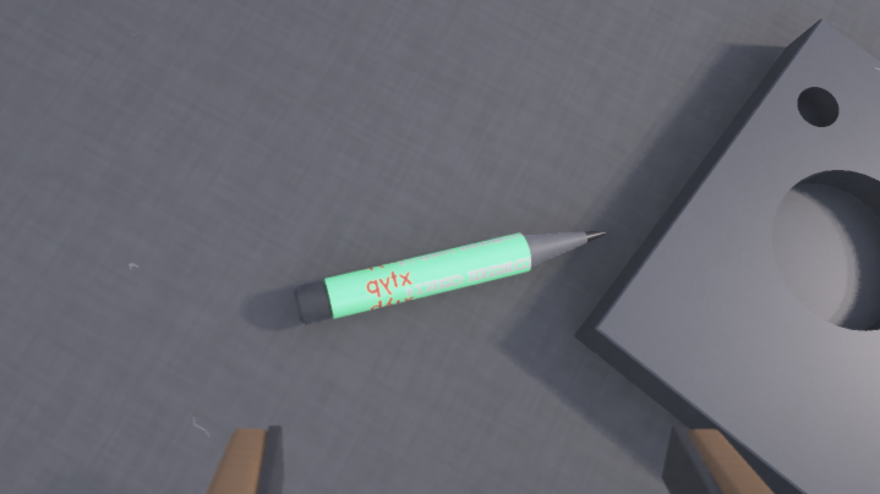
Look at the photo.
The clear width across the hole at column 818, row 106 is 12 mm.
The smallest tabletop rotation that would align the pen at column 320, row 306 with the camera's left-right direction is 15°.
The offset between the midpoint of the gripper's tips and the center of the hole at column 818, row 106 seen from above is 142 mm.
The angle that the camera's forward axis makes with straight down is 16°.
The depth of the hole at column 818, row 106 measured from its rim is 8 mm.
